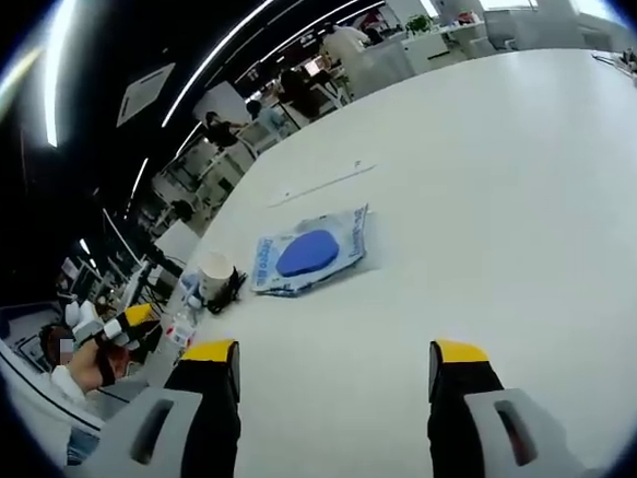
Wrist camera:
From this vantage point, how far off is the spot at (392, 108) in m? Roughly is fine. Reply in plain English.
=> The spot at (392, 108) sits 0.56m from the camera.
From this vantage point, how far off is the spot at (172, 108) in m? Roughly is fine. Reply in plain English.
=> The spot at (172, 108) sits 3.69m from the camera.
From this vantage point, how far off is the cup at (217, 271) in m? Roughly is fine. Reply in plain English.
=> The cup at (217, 271) sits 0.40m from the camera.
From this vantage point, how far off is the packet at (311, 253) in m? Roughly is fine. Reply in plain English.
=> The packet at (311, 253) sits 0.34m from the camera.
